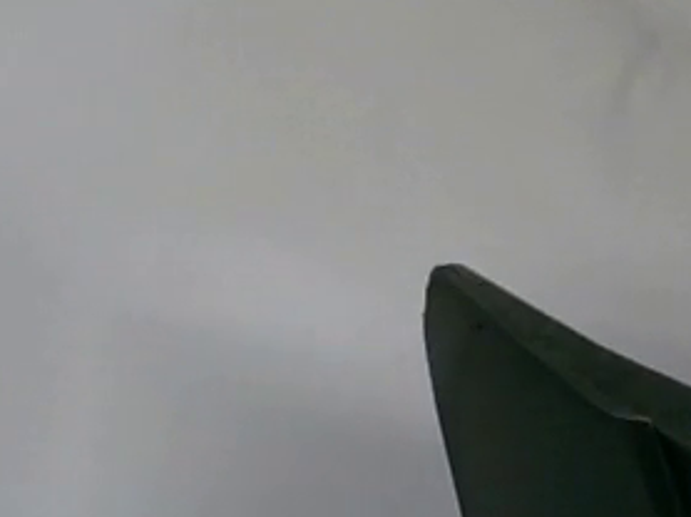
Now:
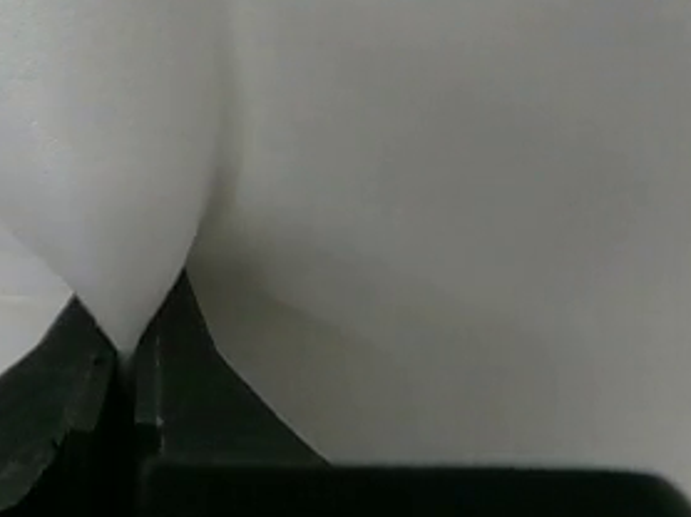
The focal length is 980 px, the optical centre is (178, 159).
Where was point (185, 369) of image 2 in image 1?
on the gripper
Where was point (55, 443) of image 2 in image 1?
on the gripper
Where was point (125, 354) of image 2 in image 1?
on the gripper
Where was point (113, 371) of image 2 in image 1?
on the gripper
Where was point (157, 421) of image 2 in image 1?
on the gripper
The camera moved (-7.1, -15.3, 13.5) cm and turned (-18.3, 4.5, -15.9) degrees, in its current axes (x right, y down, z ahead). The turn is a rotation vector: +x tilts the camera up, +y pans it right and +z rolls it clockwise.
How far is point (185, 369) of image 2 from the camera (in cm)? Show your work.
Same point in image 1: it moves with the camera, so can't triangulate
Depth: about 10.0 cm
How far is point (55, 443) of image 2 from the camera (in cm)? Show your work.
Same point in image 1: it moves with the camera, so can't triangulate
Depth: about 8.1 cm
